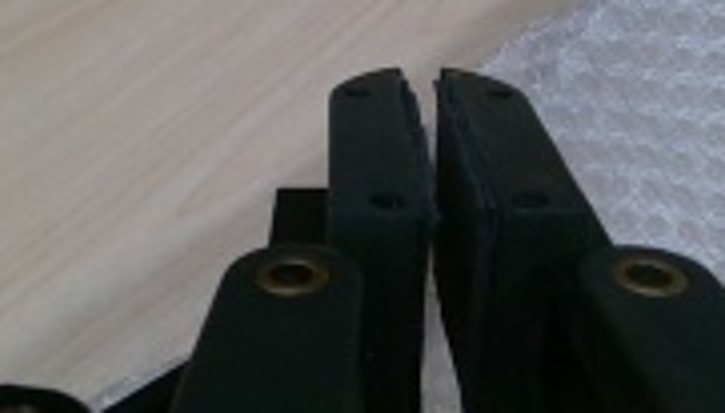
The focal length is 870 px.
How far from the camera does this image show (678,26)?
0.655 feet

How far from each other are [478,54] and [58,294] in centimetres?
11.2

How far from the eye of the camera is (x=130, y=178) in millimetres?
206

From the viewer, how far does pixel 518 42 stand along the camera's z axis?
205mm

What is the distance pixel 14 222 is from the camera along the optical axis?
0.673ft

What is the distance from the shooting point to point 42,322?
19.7 centimetres

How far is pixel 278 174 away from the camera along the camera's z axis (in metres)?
0.202

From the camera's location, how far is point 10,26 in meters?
0.224

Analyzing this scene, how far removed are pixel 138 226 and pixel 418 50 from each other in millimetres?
78

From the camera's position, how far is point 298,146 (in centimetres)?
20.4

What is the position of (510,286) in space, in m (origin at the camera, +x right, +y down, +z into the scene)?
(0.014, 0.007, 0.082)

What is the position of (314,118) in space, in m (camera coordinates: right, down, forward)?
(-0.011, -0.021, 0.206)

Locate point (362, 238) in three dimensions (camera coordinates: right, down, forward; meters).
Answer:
(0.000, 0.003, 0.084)

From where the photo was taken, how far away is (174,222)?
0.201 metres
